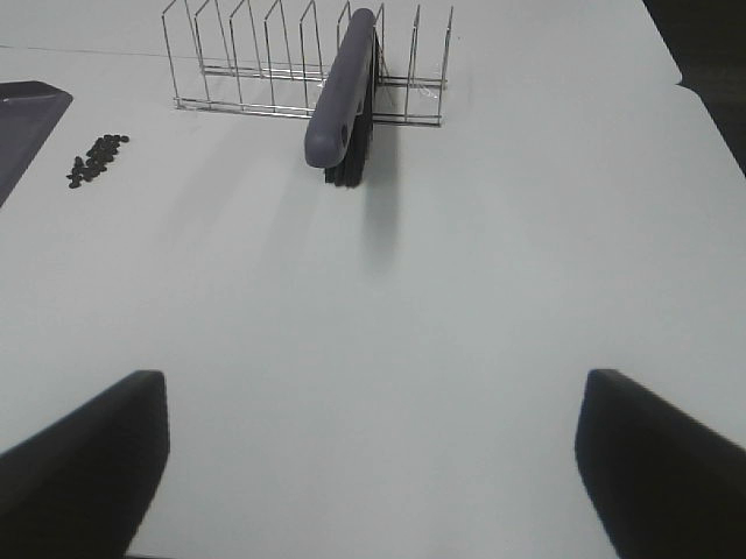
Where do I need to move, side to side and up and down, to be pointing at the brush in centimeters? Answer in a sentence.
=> You'd go 1.9 centimeters to the left and 3.0 centimeters up.
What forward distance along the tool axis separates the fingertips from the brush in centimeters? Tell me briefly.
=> About 36.3 centimeters along the axis.
